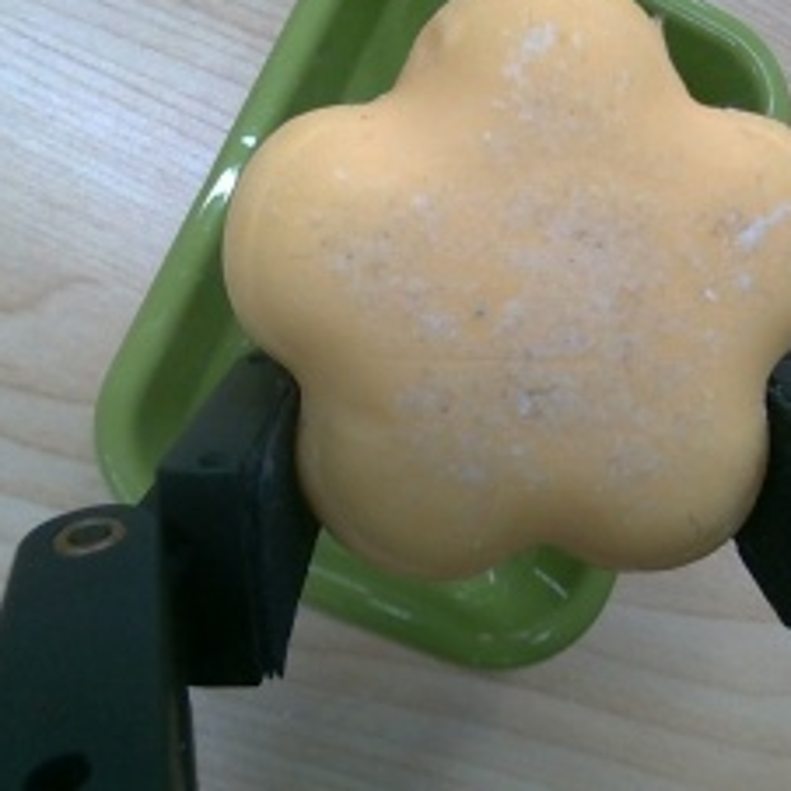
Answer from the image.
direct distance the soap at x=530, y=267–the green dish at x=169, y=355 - 7 cm
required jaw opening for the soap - 6 cm
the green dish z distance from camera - 12 cm
